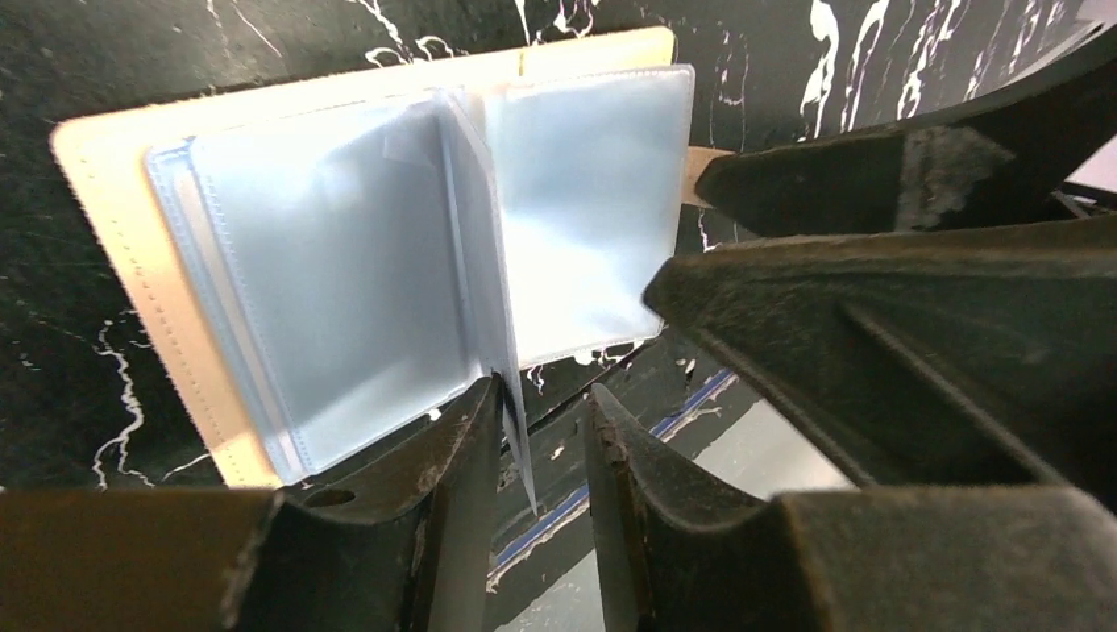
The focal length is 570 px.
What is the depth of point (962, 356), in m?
0.095
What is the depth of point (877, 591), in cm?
3.0
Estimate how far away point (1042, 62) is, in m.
0.447
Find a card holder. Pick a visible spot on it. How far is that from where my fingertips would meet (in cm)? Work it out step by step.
Where the fingertips would meet: at (539, 389), depth ≈ 14.9 cm
Card holder: at (424, 236), depth ≈ 15.4 cm
Forward = object depth - fingertip depth = 15.4 - 14.9 = 0.5 cm
Right of the fingertips ≈ -3.1 cm
Down from the fingertips ≈ -4.1 cm
Straight-line distance = √(forward² + right² + down²) = √(0.5² + (-3.1)² + (-4.1)²) = 5.2 cm
